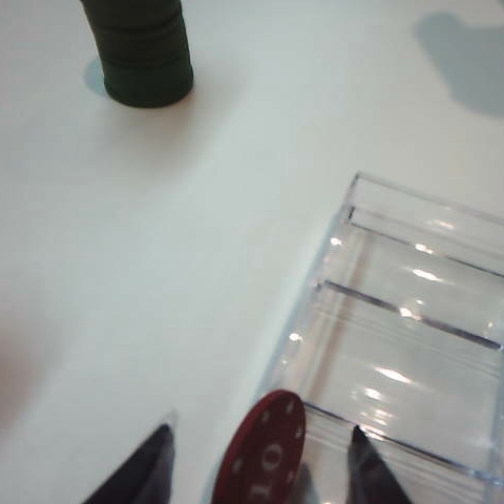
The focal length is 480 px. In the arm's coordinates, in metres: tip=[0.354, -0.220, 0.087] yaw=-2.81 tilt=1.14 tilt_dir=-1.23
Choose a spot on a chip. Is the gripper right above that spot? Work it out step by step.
Chip: pixel (266, 458)
Spot straight below the gripper: (265, 466)
Gap right in the image: about 0.000 m
Gap up in the image: about 0.002 m
Image right, in the arm's axes = (cos(yaw), sin(yaw)) = (cos(-2.81), sin(-2.81)) = (-0.946, -0.326)
Image up, in the arm's axes = (-sin(yaw), cos(yaw)) = (0.326, -0.946)
Move = gap right * image right + gap up * image up = 0.000 * (-0.946, -0.326) + 0.002 * (0.326, -0.946) = (0.001, -0.002) m
Target = tip + move = (0.354, -0.220) + (0.001, -0.002) = (0.355, -0.222) m
Distance to move = sqrt(0.001^2 + (-0.002)^2) = 0.002 m
Lined up (within 0.02 m)? 0.002 < 0.02, so yes
